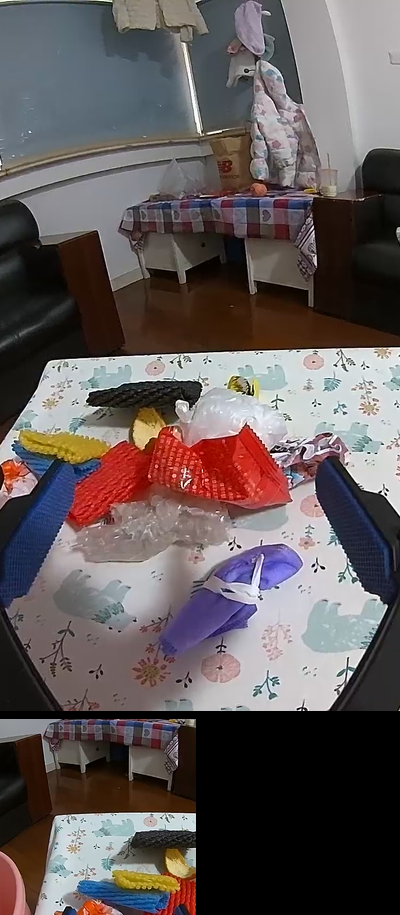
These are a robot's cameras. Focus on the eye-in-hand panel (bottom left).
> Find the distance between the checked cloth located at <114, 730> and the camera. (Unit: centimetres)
It's roughly 159.0 centimetres from the lens.
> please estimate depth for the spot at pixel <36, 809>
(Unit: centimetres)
The depth is 126.2 centimetres.
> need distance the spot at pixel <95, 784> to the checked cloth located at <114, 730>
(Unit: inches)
roughly 19.1 inches
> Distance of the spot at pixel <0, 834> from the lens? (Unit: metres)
That's 1.086 metres.
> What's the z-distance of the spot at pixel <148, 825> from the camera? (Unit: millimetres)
Roughly 346 millimetres.
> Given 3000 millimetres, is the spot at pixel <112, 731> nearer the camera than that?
Yes.
